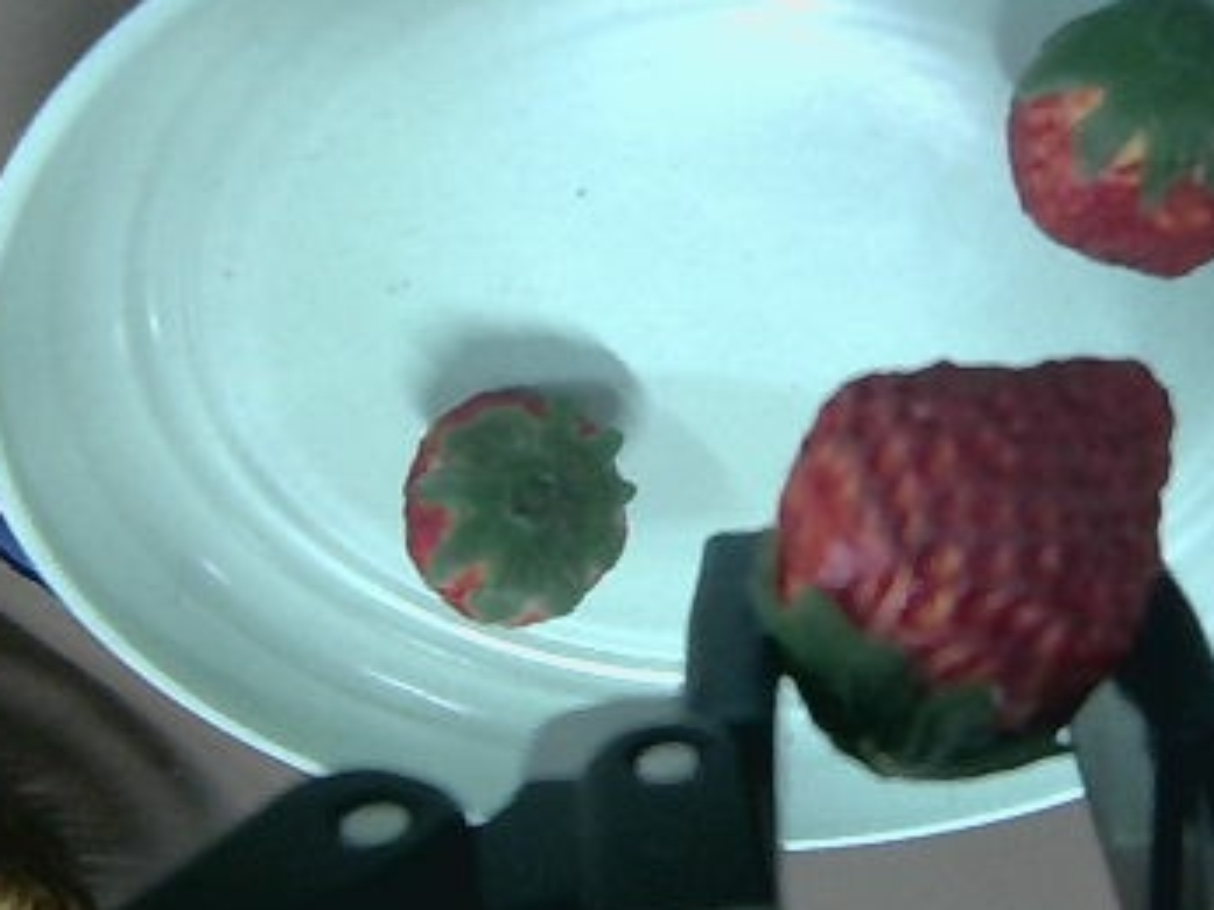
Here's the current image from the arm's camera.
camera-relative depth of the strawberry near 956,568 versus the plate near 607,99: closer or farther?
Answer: Closer
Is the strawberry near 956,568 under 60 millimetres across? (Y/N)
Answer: Y
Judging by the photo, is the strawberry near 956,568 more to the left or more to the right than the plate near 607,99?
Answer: Right
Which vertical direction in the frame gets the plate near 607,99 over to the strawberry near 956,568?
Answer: Down
